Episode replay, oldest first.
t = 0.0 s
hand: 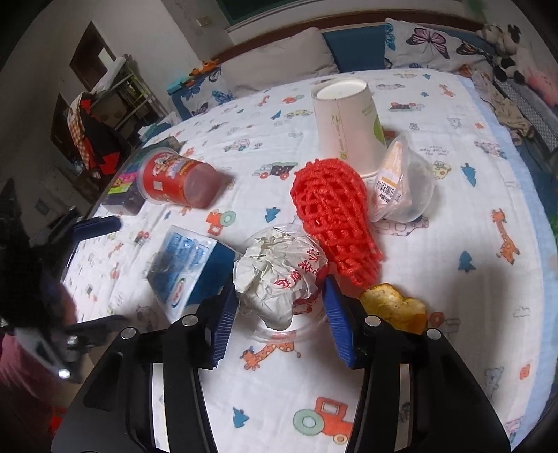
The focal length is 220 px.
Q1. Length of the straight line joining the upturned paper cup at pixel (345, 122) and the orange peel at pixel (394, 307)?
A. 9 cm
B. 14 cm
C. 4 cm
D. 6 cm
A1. B.

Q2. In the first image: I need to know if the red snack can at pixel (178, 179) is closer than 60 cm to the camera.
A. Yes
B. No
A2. A.

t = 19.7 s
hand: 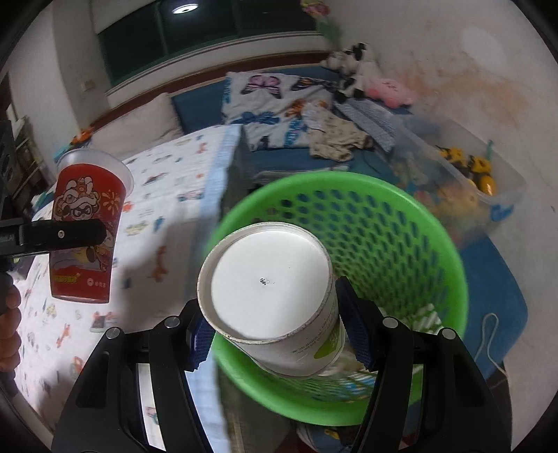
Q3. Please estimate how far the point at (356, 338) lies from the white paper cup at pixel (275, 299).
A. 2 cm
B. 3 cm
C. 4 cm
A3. C.

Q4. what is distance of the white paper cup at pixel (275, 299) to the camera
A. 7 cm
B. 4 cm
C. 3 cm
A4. A.

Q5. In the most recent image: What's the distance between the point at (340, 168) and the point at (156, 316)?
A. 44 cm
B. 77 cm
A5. B.

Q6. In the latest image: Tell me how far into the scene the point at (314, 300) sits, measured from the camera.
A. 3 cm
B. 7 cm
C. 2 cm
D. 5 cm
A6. B.

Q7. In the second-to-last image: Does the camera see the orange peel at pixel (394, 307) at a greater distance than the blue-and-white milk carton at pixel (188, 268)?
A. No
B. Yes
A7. A.

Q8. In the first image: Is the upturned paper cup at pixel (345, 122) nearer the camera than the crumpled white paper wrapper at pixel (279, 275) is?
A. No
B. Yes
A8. A.

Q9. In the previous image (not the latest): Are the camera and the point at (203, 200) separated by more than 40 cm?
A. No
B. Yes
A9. A.

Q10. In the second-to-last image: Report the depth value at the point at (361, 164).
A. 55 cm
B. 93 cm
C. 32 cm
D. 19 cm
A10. D.

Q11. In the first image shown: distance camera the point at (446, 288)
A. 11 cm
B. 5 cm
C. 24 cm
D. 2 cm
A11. A.

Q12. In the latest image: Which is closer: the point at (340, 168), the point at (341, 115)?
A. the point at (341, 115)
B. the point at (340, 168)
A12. B.

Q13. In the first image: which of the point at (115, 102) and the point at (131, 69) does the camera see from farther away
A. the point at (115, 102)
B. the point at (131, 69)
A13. A.

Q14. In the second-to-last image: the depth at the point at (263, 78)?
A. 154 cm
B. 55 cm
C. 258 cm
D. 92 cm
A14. D.

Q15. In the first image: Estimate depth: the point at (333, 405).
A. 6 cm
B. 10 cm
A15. B.

